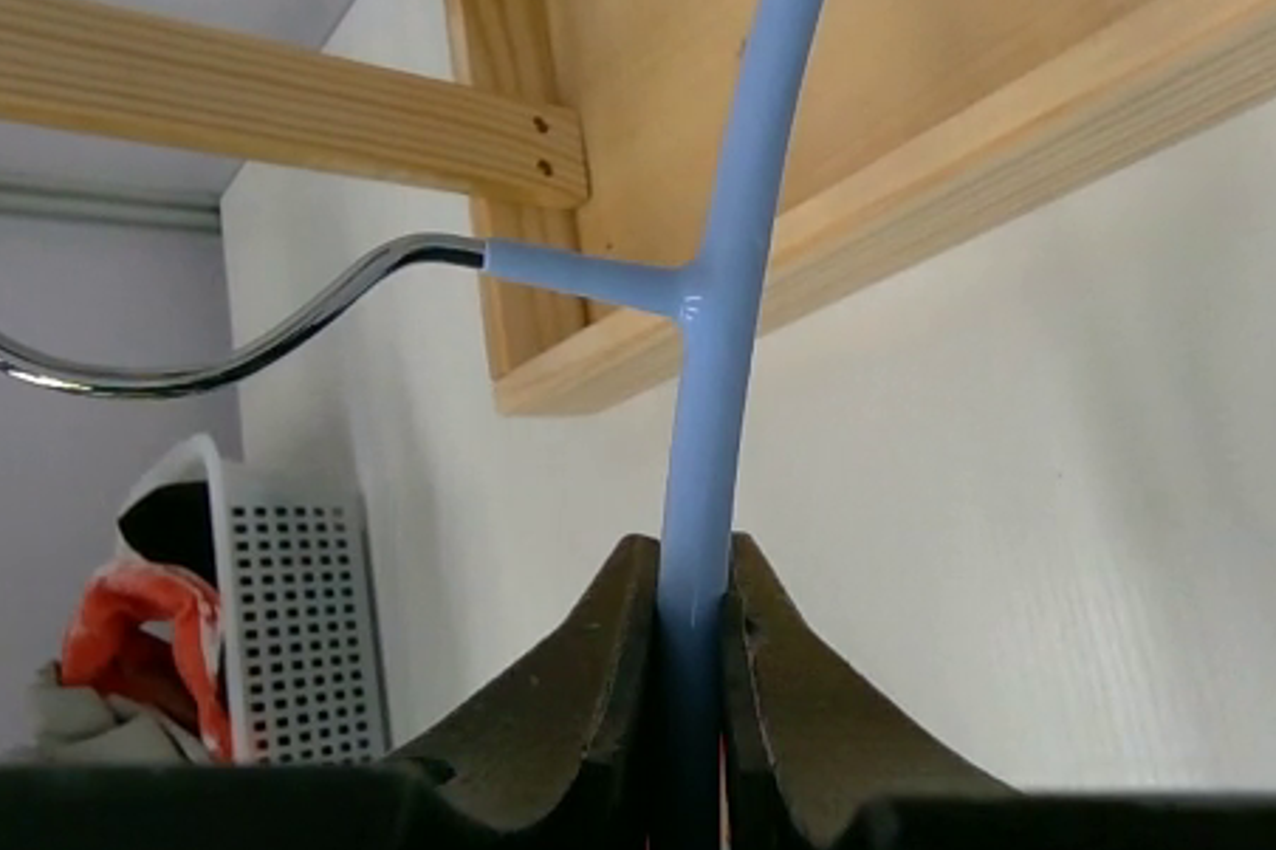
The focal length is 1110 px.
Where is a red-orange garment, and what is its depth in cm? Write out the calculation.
Position in the image: (111, 656)
Endpoints: (144, 703), (201, 580)
Size in pixels = sqrt((201 - 144)^2 + (703 - 580)^2) = 136 px
Real size ≈ 7.3 cm
Depth = focal length * real size / size in pixels = 1110 * 7.3 / 136 = 59.6 cm
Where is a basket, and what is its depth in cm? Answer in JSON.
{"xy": [300, 636], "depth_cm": 66.7}
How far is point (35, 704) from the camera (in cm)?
59.1
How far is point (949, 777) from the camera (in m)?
0.076
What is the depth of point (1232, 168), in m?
0.294
